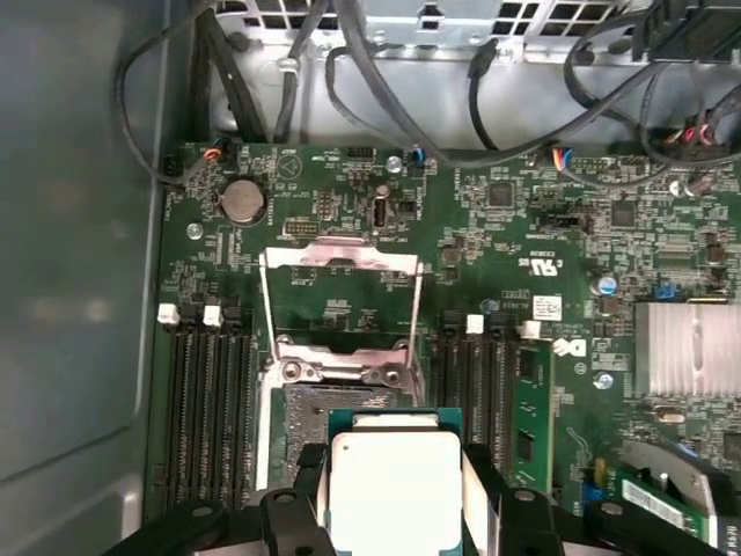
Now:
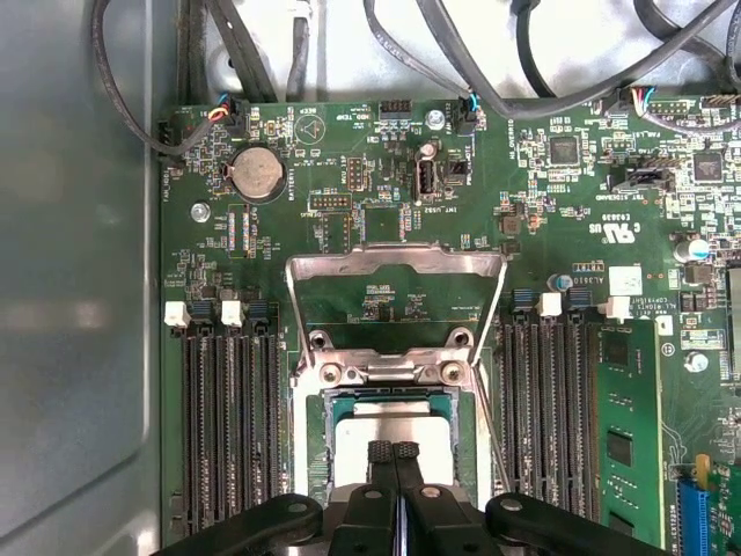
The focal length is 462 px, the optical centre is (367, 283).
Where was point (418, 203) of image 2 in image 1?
[375, 233]
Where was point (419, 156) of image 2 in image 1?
[376, 195]
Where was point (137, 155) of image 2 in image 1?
[145, 182]
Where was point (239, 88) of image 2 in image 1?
[235, 128]
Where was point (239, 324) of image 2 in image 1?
[218, 325]
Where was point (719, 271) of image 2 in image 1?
[628, 304]
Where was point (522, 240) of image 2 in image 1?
[461, 269]
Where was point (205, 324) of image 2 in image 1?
[190, 324]
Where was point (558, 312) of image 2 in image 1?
[481, 330]
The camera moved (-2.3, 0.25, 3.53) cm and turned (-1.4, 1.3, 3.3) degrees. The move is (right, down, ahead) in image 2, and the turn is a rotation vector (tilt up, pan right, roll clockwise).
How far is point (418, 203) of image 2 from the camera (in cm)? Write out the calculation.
In image 1: (375, 233)
Lens distortion: small
Corrected for the turn = (375, 233) rotated by (1.4, -1.3, -3.3) degrees = (361, 221)
Parallax in x = 361 - 418 = -57 px
Pixels from centre = 361 - 367 = -6 px
Depth = (focal length * move right - pixels from centre * move ahead) / parallax = (462 * (-2.3) - (-6) * 3.53) / (-57) = (-1062.6 - (-21.18)) / (-57) = -1041.42 / (-57) = 18.3 cm
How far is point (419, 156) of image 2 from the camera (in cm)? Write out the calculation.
In image 1: (376, 195)
Lens distortion: small
Corrected for the turn = (376, 195) rotated by (1.4, -1.3, -3.3) degrees = (360, 183)
Parallax in x = 360 - 419 = -59 px
Pixels from centre = 360 - 367 = -7 px
Depth = (focal length * move right - pixels from centre * move ahead) / parallax = (462 * (-2.3) - (-7) * 3.53) / (-59) = (-1062.6 - (-24.71)) / (-59) = -1037.89 / (-59) = 17.6 cm
